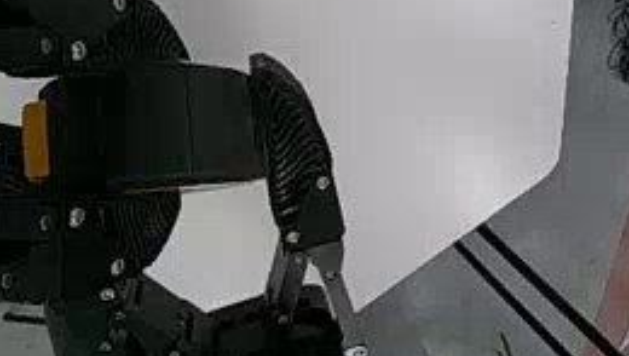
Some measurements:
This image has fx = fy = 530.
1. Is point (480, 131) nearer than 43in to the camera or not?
Yes.
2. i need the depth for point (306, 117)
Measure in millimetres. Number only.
182
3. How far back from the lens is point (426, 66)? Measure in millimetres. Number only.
553
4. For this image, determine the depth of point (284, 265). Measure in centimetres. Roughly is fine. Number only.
22
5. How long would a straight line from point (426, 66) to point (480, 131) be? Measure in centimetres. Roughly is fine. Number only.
17
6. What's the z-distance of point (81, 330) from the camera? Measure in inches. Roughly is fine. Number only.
9
